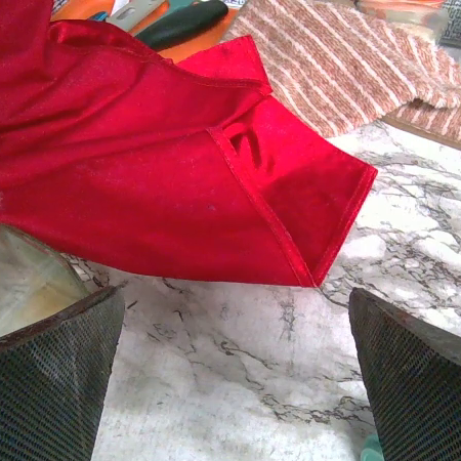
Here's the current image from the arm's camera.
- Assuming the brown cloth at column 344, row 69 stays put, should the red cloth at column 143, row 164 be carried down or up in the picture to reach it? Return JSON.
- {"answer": "up"}
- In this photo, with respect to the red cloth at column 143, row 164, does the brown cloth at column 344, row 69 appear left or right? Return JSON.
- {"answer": "right"}
